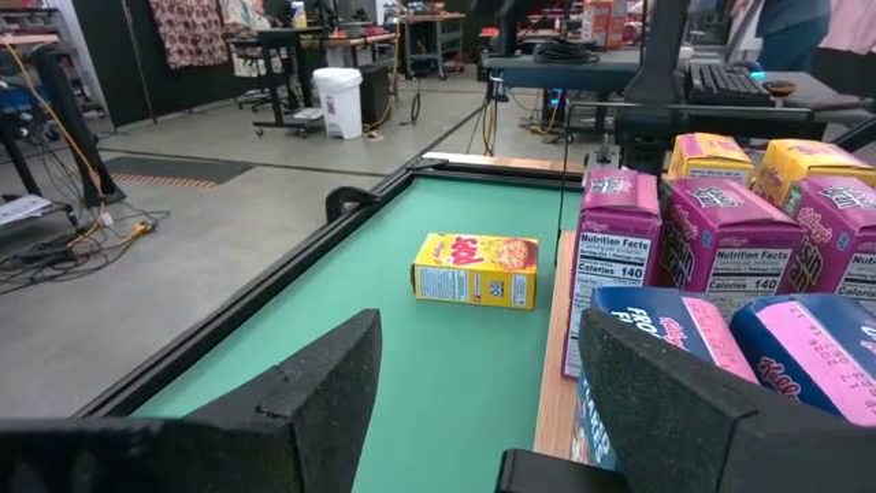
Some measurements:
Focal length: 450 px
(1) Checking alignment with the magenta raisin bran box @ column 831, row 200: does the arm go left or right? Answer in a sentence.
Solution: For alignment with the magenta raisin bran box @ column 831, row 200, the direction of travel is right.
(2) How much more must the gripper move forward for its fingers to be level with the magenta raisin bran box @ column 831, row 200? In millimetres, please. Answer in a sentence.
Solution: The remaining forward travel before the fingers are even with the magenta raisin bran box @ column 831, row 200 is 147 millimetres.
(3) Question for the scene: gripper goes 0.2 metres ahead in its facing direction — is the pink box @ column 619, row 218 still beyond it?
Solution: No
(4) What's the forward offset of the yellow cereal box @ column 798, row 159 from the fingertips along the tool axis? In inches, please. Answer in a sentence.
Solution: The yellow cereal box @ column 798, row 159 lies ahead of the gripper tips, along the gripper axis, by 8.0 inches.
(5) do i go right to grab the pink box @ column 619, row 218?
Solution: Yes
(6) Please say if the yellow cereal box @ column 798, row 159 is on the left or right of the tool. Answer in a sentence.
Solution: To reach the yellow cereal box @ column 798, row 159, the hand has to go right.
